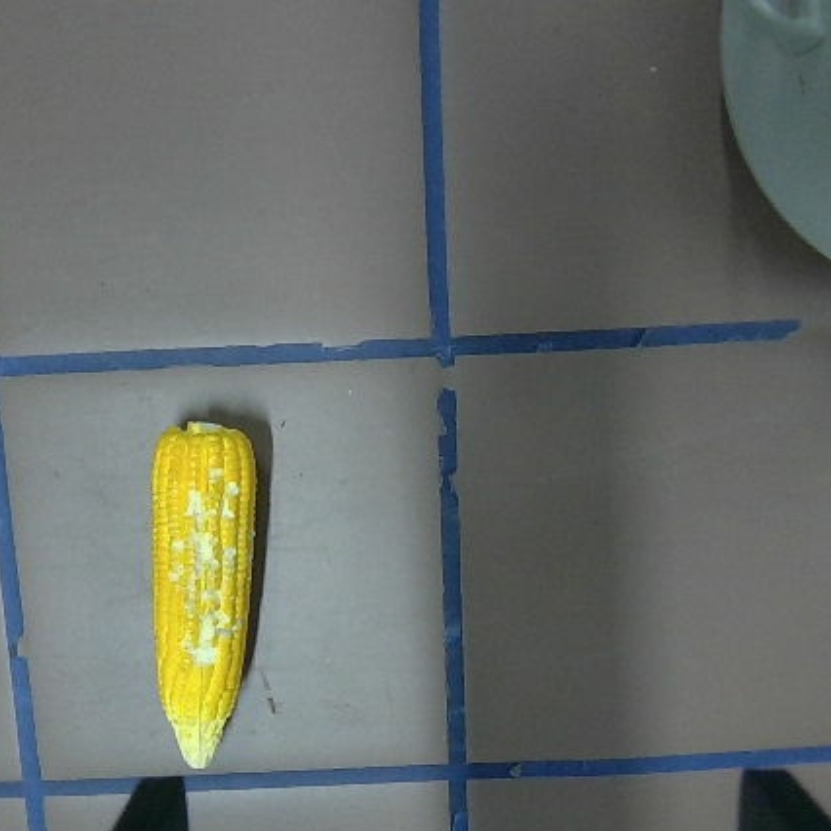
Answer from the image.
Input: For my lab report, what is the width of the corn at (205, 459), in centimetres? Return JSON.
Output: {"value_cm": 4.7}
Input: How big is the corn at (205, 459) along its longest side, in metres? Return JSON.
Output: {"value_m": 0.184}
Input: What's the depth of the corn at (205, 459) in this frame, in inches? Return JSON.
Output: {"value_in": 17.3}
